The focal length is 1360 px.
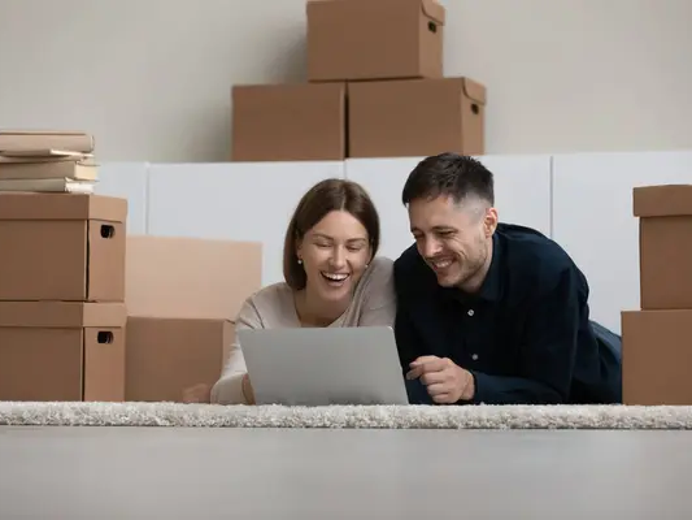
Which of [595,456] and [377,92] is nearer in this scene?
[595,456]

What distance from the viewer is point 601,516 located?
2.96 feet

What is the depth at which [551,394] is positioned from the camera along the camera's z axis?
268cm

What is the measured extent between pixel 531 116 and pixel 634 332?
1.71 metres

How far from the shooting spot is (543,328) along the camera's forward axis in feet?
8.82

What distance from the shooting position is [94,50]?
177 inches

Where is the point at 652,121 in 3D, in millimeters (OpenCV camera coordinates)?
(909, -410, 4026)

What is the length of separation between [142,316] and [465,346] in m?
1.01

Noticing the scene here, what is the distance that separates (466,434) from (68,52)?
3.03 m

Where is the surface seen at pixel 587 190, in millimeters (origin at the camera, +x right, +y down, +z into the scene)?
(645, -186, 3628)

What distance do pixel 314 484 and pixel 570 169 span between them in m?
2.62

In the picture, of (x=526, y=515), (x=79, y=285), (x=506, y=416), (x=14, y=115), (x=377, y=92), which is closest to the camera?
(x=526, y=515)

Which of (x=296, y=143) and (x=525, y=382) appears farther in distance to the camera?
(x=296, y=143)

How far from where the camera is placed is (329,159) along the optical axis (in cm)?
387

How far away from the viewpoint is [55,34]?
4.53 meters

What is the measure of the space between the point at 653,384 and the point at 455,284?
475 millimetres

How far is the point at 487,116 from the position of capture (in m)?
4.11

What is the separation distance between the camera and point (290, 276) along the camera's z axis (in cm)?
292

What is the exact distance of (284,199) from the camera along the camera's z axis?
3855mm

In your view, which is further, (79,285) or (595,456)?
(79,285)

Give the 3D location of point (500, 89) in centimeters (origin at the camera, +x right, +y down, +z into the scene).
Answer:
(47, -52, 412)

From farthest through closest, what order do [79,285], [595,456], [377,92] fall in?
[377,92] → [79,285] → [595,456]

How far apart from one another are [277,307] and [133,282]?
2.60 feet
